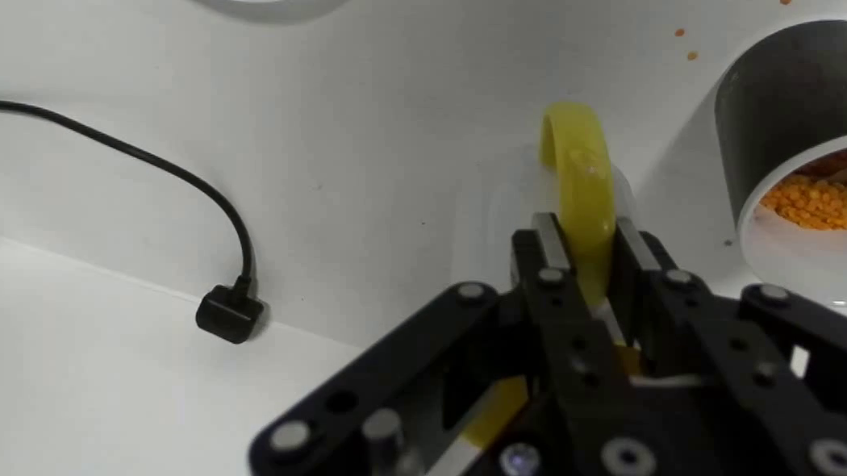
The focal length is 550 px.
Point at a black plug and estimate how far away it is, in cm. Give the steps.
Position in the image: (228, 313)
Opposite edges: (217, 334), (247, 278)
Size in pixels = sqrt((247 - 217)^2 + (334 - 278)^2) = 64 px
Physical size: about 5.7 cm
Depth = focal length * physical size / size in pixels = 550 * 5.7 / 64 = 49.0 cm
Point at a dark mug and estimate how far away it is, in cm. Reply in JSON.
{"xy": [827, 91], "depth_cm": 21.4}
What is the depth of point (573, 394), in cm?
8.3
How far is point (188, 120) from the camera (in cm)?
39.4
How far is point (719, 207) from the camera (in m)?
0.342
